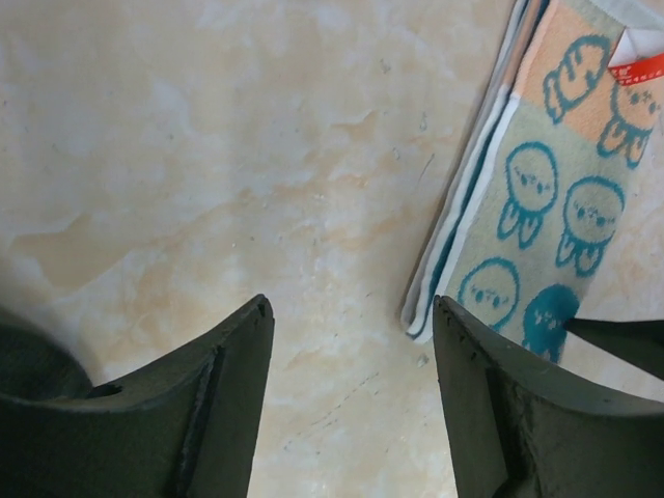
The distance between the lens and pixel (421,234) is 26.6 centimeters.
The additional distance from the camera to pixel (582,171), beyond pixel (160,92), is 10.2 centimeters.
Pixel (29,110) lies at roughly 18.2 centimeters from the camera.
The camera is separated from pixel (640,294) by 36.9 centimeters.
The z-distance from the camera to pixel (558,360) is 31.7 centimeters.
